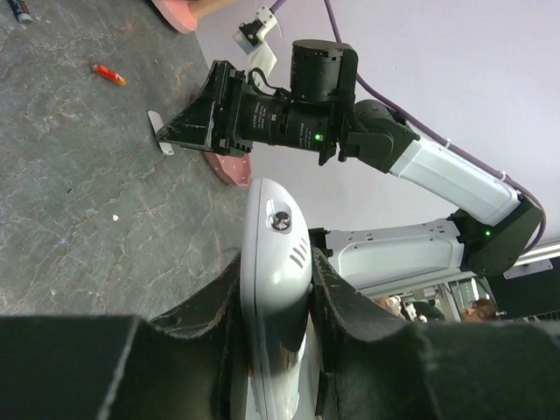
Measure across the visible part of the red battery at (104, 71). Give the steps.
Actual span: about 4.0 cm
Edges: (90, 65), (125, 82)
Span in pixels = sqrt((125 - 90)^2 + (82 - 65)^2) = 39 px
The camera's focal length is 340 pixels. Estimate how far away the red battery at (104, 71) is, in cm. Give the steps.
Distance = focal length * actual span / span in pixels = 340 * 4.0 / 39 = 34.9 cm
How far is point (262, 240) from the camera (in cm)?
9.0
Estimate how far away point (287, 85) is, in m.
0.748
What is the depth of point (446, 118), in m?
0.738
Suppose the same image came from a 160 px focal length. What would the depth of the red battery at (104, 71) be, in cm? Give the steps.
Distance = focal length * actual span / span in pixels = 160 * 4.0 / 39 = 16.4 cm
